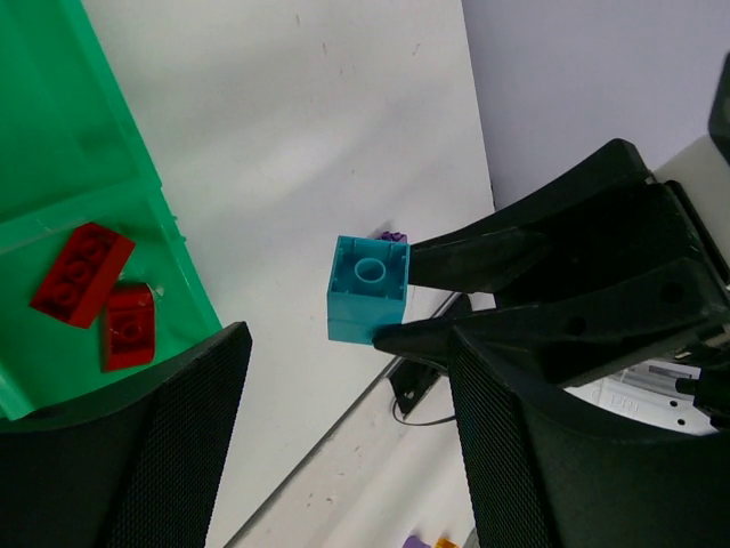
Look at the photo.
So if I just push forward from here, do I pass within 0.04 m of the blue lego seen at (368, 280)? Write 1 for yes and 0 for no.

1

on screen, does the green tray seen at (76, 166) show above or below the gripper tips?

above

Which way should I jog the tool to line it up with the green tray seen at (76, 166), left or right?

left

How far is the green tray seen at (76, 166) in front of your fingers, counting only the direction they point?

approx. 15.4 cm

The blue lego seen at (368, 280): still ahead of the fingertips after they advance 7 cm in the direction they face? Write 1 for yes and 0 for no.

0

